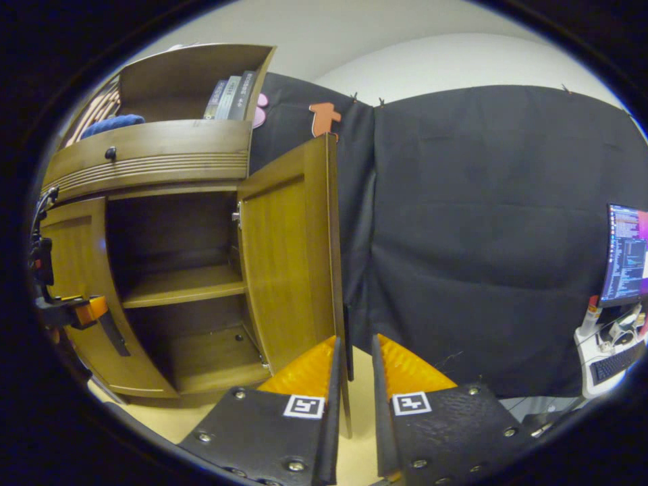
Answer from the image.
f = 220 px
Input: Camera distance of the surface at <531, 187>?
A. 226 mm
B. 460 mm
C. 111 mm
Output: B. 460 mm
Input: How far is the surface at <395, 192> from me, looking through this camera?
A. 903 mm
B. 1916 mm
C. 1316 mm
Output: A. 903 mm
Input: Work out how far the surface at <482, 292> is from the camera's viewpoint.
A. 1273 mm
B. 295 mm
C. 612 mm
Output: C. 612 mm
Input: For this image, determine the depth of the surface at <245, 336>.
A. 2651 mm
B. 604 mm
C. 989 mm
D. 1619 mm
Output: B. 604 mm
